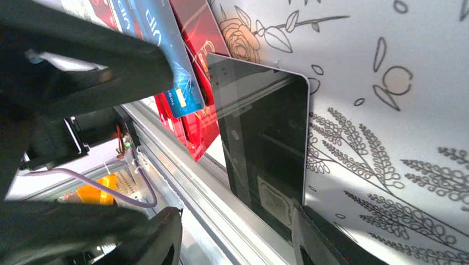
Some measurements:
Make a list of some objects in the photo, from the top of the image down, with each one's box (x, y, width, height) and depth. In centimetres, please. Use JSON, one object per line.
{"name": "red box", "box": [170, 0, 60, 161], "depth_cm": 10.2}
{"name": "black tablet", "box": [207, 54, 103, 186], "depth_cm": 8.9}
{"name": "red box", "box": [154, 93, 33, 53], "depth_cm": 18.0}

